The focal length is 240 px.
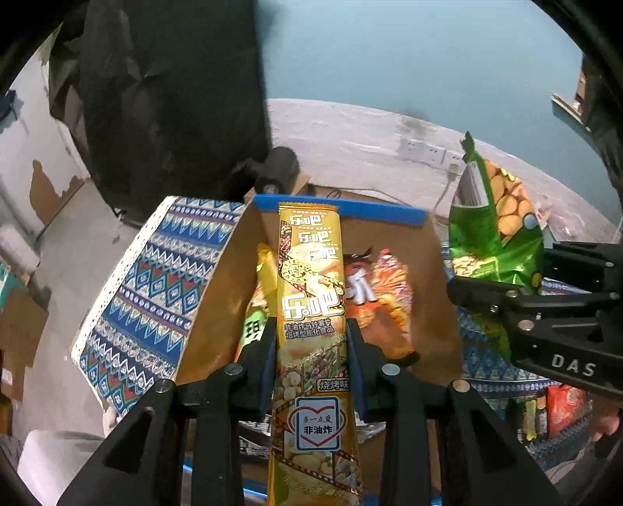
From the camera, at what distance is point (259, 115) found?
2.400 feet

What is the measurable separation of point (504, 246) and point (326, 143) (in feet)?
2.81

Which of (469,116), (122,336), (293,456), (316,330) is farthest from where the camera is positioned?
(469,116)

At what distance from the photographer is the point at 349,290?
8.97 inches

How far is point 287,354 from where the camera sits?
0.323 feet

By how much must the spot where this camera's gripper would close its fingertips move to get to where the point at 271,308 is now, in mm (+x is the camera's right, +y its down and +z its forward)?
(-41, 13, 118)

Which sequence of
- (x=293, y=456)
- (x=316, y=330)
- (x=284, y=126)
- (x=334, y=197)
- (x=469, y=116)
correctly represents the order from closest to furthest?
1. (x=293, y=456)
2. (x=316, y=330)
3. (x=469, y=116)
4. (x=284, y=126)
5. (x=334, y=197)

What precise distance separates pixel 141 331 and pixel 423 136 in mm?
932

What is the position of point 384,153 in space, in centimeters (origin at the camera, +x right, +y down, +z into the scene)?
(27.3, -40.4, 78.7)

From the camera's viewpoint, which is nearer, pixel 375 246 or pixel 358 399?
pixel 358 399

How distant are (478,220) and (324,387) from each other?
0.11 m

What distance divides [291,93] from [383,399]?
90.9 cm

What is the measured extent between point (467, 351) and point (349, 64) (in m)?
0.81

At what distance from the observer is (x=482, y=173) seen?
0.290 feet

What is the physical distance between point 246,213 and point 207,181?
0.46 meters

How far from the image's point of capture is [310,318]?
0.359 feet

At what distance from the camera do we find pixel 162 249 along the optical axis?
15.02 inches

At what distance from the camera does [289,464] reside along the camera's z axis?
71 millimetres

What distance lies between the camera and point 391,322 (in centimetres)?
22.5

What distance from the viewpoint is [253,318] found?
0.26 m

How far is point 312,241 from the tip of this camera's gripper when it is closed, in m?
0.05

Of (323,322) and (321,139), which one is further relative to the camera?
(321,139)

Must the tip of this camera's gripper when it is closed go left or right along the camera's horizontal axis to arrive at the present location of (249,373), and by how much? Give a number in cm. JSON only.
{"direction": "left", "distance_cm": 2.2}

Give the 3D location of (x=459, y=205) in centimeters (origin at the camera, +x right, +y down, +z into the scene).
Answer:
(8.2, -3.2, 11.1)

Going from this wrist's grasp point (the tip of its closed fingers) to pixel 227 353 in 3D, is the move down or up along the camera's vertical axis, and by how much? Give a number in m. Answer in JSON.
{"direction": "down", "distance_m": 0.067}

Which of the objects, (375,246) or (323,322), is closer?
(323,322)

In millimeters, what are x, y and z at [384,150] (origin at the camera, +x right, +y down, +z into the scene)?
(271, -413, 777)
